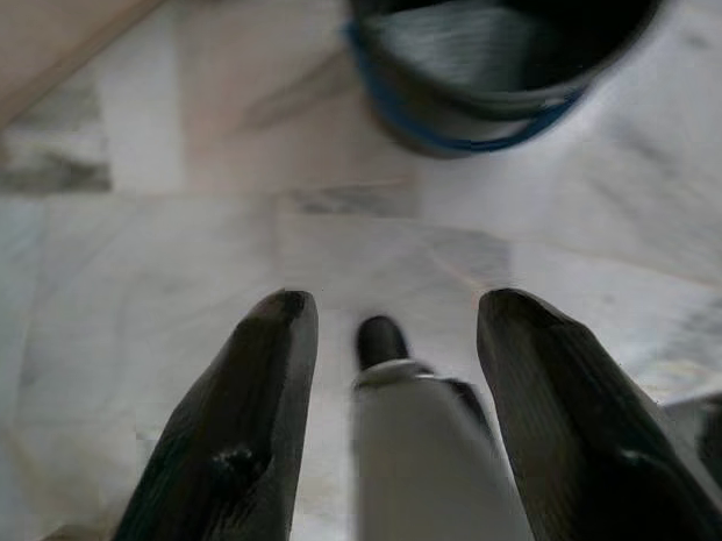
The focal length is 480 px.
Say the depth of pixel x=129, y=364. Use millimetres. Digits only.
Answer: 641
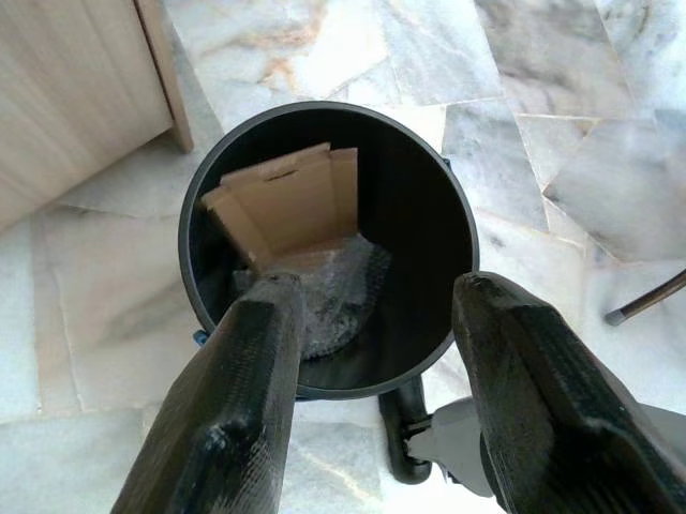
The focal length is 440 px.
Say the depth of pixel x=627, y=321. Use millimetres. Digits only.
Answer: 759
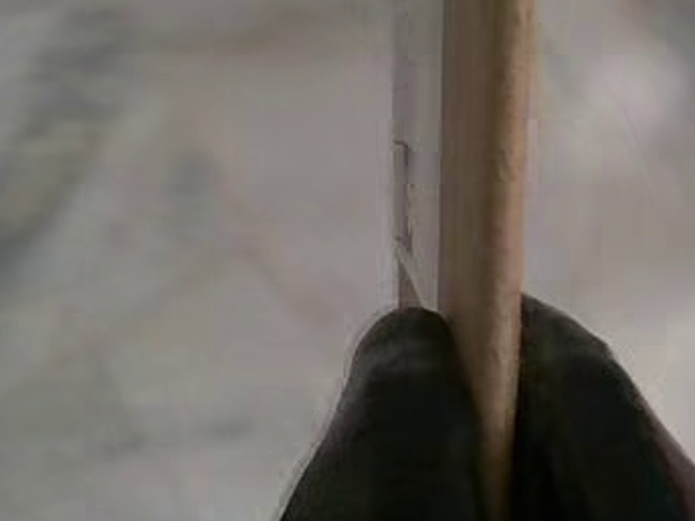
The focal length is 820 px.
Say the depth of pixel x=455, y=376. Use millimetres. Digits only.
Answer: 72
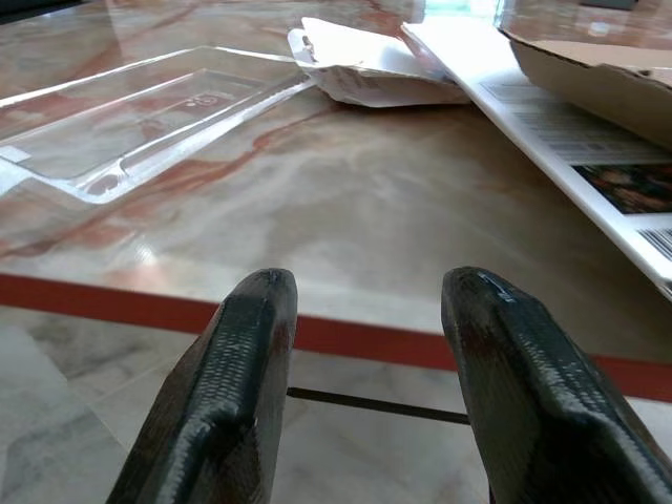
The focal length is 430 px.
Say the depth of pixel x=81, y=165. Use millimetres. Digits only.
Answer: 190
